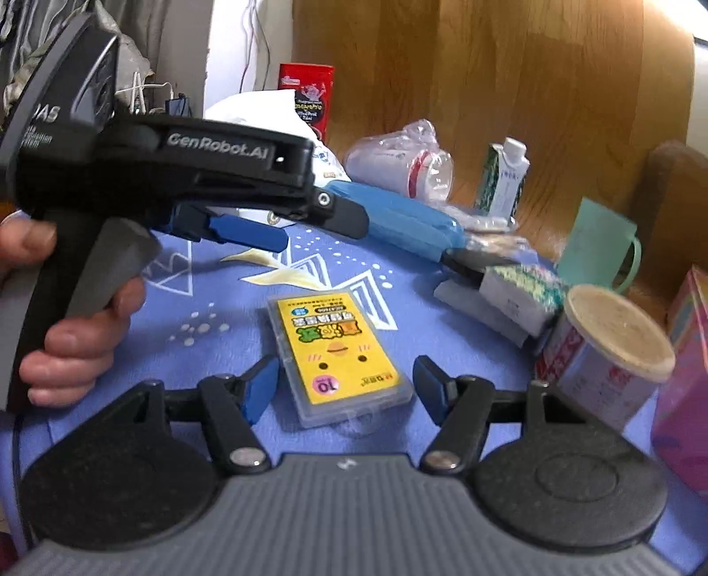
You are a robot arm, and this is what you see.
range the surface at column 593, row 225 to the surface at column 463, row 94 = 279 millimetres
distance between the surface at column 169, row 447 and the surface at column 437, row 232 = 246 millimetres
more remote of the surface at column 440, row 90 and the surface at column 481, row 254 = The surface at column 440, row 90
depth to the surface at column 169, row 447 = 55 millimetres
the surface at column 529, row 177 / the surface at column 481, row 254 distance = 264 millimetres
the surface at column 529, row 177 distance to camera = 403 millimetres
